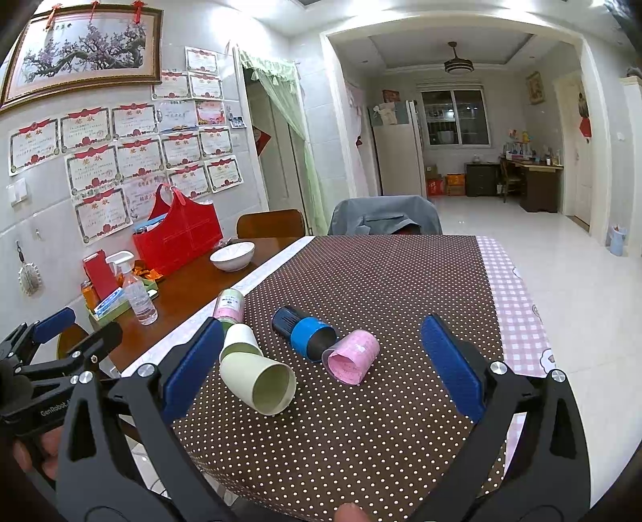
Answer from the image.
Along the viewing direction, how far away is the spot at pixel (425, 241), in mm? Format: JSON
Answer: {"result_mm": 726}
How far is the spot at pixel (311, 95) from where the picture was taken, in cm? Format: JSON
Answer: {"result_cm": 223.3}
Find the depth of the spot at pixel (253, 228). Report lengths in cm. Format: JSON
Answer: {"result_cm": 128.5}
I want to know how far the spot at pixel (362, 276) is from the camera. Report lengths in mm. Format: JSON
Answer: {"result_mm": 600}
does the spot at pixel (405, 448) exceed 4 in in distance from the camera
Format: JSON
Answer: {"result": true}
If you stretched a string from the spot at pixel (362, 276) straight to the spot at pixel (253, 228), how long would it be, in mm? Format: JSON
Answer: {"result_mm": 846}
